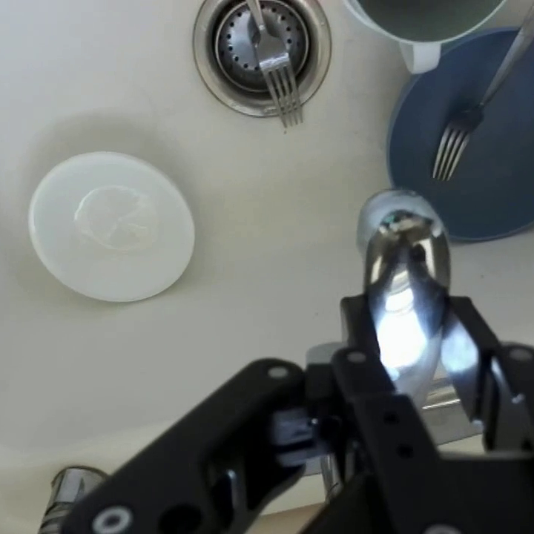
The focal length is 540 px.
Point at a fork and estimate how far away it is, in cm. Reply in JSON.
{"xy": [271, 53], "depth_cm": 44.9}
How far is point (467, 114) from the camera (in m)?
0.440
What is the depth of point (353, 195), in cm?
50.6
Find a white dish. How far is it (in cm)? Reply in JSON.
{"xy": [110, 213], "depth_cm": 46.8}
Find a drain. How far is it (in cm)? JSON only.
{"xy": [225, 30], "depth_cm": 43.8}
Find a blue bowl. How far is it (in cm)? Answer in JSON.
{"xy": [529, 150], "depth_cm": 45.2}
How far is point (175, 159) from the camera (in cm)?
48.3
